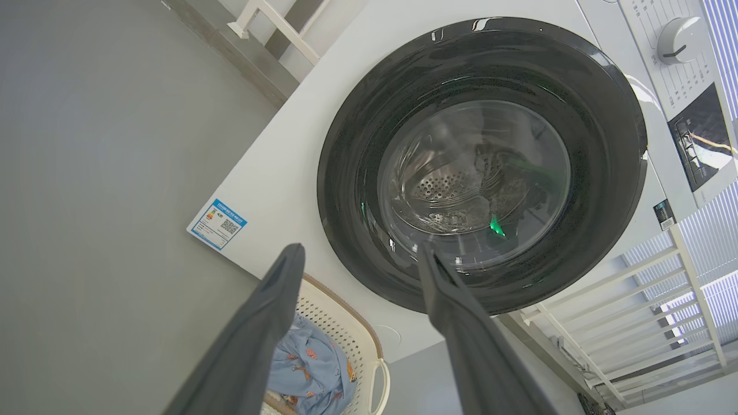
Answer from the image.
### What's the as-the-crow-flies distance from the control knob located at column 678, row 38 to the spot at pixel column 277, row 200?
592 millimeters

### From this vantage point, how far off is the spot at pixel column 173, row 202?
571 millimeters

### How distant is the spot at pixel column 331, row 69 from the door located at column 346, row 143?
97 millimeters

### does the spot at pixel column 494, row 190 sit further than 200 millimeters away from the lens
yes

